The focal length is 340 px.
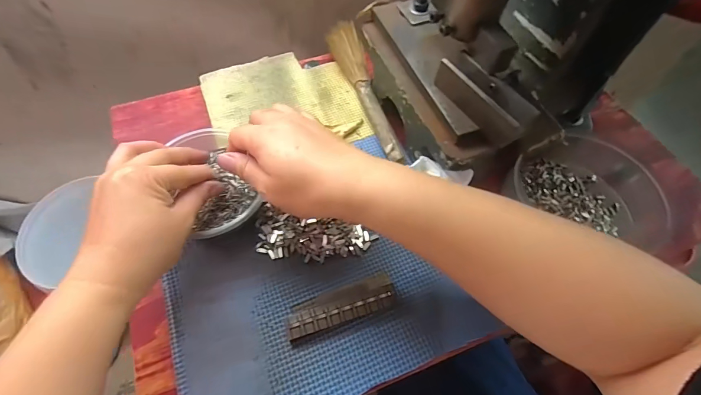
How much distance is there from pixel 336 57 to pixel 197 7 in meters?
0.283

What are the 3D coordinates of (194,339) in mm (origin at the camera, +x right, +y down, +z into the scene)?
(-132, 119, 282)

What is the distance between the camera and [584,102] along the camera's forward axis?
0.384 m

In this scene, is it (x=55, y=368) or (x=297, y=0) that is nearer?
(x=55, y=368)

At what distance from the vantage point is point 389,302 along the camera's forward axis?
29.3cm

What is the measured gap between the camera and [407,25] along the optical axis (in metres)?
0.373

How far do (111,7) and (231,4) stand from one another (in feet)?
0.584

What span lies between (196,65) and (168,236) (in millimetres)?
500

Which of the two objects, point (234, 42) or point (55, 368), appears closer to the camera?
point (55, 368)

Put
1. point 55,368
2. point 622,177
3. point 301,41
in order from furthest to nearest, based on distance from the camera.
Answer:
point 301,41
point 622,177
point 55,368

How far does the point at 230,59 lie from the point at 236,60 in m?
0.011

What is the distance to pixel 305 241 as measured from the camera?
1.057 ft

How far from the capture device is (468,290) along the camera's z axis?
24.8cm

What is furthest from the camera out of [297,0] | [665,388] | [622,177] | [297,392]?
[297,0]

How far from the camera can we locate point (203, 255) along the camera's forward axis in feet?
1.025

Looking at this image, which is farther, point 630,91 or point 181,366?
point 630,91

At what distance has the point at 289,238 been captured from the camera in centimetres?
32.3

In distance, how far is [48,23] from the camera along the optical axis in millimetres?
487

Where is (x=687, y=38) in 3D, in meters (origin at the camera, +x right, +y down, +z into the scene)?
(0.714, -0.337, 0.749)

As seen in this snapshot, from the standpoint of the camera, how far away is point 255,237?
0.324m

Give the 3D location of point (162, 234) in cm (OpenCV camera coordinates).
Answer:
(-13.2, 2.6, 23.3)

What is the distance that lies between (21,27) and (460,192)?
65.9cm

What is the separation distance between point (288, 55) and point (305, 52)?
176 millimetres
